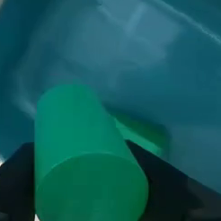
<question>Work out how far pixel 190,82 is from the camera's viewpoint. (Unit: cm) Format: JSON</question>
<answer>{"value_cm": 18.0}</answer>
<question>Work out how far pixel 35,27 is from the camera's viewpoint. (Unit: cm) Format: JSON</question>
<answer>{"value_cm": 18.7}</answer>
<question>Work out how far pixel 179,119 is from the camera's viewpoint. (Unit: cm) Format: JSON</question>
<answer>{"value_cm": 18.6}</answer>
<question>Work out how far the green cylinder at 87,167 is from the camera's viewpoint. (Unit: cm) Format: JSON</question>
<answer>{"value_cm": 7.2}</answer>
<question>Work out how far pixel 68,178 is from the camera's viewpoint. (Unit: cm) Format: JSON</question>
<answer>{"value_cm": 7.2}</answer>
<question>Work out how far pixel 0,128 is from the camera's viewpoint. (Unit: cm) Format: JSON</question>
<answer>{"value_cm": 18.0}</answer>
